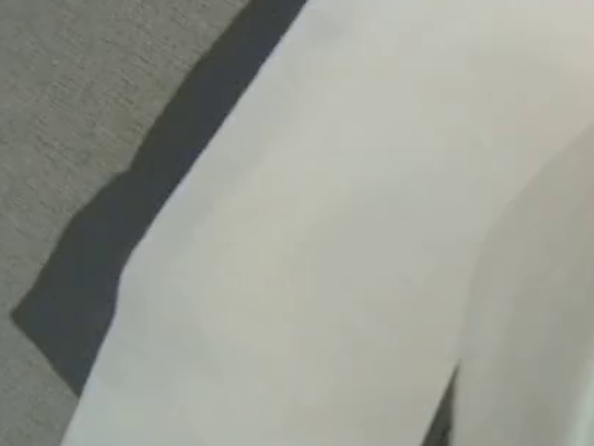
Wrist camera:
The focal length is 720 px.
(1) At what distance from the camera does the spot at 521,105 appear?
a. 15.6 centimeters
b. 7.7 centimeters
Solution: a
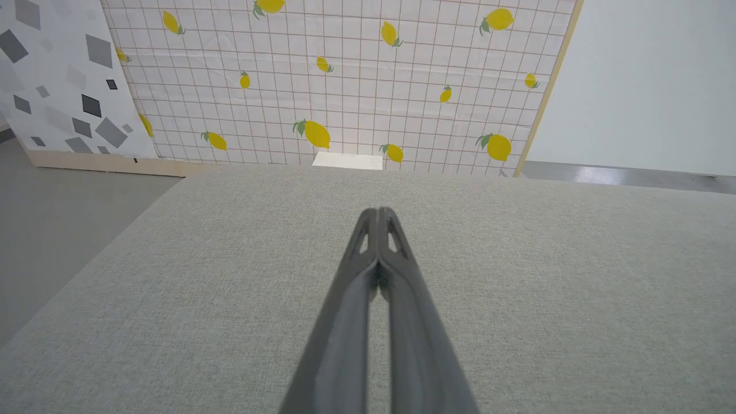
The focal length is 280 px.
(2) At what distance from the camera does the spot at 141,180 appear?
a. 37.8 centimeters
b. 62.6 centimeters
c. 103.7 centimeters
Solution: c
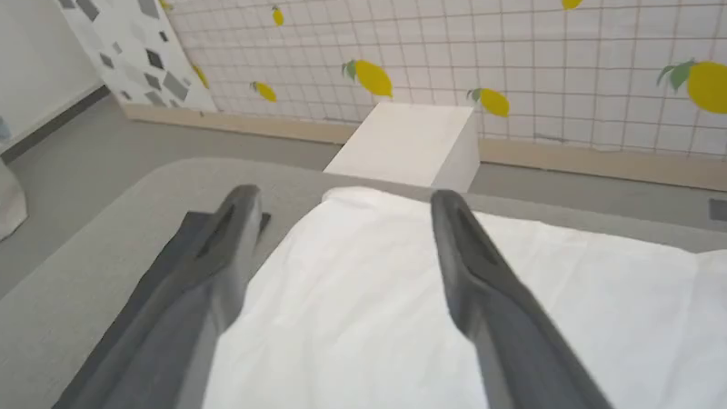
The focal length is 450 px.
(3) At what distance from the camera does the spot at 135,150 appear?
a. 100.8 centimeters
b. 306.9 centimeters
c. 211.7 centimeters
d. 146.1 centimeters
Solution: d
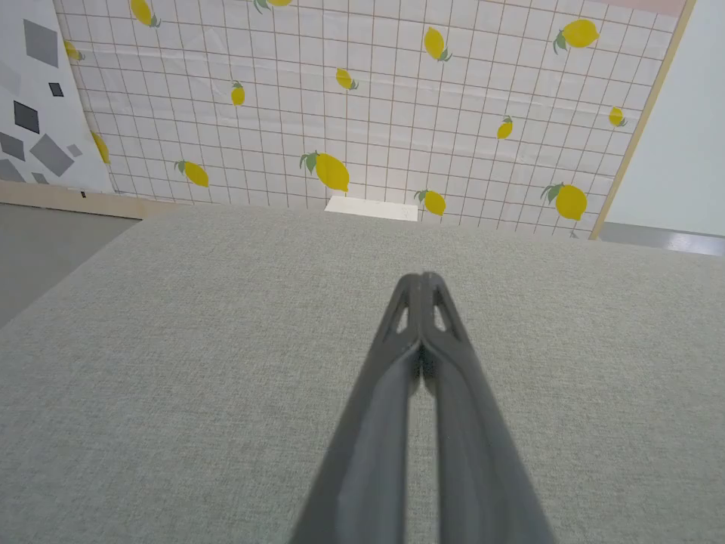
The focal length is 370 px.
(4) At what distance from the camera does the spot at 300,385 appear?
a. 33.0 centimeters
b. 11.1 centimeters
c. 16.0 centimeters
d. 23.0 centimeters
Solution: d
